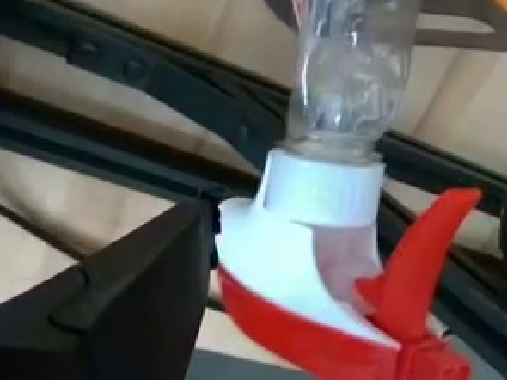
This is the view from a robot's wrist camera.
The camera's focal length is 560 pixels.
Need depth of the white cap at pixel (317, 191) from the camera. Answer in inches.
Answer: Maybe 5.7 in.
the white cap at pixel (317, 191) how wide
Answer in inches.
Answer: I'd say 0.6 in.
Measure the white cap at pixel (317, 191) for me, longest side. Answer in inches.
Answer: 1.2 in or so.
